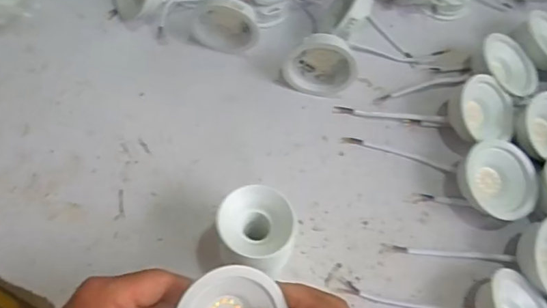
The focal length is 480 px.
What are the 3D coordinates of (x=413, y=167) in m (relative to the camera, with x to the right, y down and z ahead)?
(0.134, 0.011, 0.494)

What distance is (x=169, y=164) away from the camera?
17.97 inches

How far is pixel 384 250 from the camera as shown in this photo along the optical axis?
45.7cm

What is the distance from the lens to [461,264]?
17.98 inches

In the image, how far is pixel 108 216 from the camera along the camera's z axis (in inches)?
16.90

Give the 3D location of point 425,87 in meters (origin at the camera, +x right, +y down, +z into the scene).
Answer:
(0.158, -0.072, 0.531)

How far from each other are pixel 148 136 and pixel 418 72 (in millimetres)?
296

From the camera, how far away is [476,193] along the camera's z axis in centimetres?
46.1

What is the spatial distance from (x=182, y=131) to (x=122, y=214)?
0.098m

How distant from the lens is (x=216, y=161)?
0.465 m

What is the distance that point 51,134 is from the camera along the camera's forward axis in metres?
0.451

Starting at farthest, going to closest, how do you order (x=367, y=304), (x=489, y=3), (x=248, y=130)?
(x=489, y=3) → (x=248, y=130) → (x=367, y=304)

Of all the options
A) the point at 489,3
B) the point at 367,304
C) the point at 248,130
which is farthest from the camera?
the point at 489,3

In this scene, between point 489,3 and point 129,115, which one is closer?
point 129,115

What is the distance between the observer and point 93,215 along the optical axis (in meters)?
0.427

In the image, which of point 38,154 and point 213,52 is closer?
point 38,154

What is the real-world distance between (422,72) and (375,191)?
0.498 feet

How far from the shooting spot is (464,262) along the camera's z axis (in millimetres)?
457

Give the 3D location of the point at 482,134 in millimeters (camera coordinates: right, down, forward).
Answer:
(202, -22, 501)

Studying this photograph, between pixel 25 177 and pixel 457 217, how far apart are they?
40.4cm

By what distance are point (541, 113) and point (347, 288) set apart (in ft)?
0.878

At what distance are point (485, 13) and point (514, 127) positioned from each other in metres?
0.156
